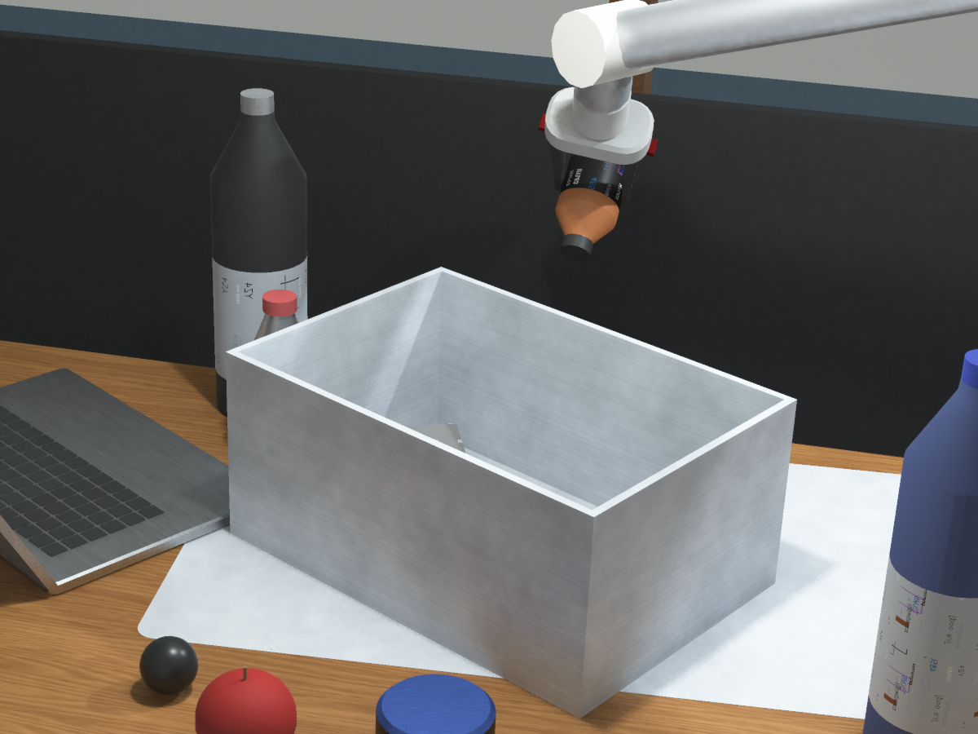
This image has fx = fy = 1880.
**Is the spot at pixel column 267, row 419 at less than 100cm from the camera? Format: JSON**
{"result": false}

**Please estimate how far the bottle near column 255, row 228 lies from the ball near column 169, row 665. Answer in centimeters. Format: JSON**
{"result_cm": 48}

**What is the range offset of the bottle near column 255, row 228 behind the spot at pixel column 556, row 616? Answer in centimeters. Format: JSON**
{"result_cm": 34}

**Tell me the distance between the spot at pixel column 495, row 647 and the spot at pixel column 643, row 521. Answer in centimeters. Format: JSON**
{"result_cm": 16}

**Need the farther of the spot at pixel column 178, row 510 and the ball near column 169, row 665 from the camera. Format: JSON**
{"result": "spot at pixel column 178, row 510"}

